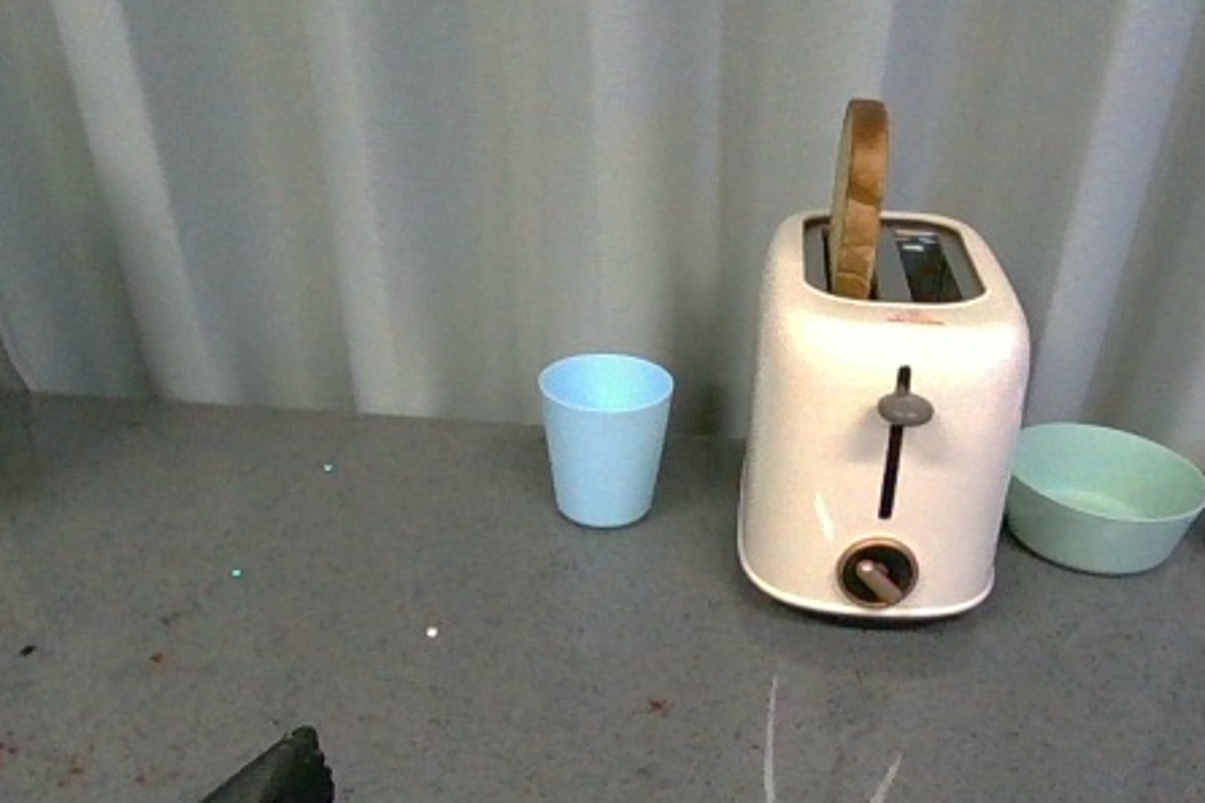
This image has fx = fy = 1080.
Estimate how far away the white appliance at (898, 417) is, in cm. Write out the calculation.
Real size: about 12.3 cm
Endpoints: (756, 403), (1016, 429)
Size in the image = sqrt((1016 - 756)^2 + (429 - 403)^2) = 261 px
Depth = focal length * real size / size in the image = 1080 * 12.3 / 261 = 50.9 cm
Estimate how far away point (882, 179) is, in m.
0.520
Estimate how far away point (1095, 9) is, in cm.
60.3
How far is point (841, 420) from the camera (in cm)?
49.5
